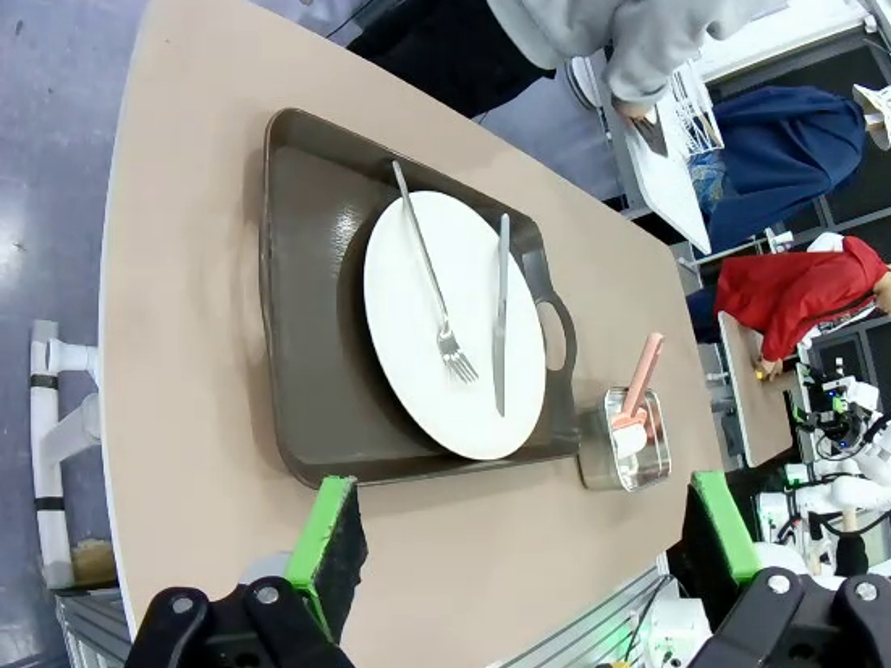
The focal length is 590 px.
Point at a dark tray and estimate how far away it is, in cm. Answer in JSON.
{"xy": [343, 422], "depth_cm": 41.4}
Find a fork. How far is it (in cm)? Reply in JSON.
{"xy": [455, 358], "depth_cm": 52.1}
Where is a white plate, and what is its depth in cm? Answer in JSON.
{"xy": [455, 413], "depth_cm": 50.4}
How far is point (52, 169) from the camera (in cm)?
94.9
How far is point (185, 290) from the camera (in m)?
0.333
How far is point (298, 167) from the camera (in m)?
0.438
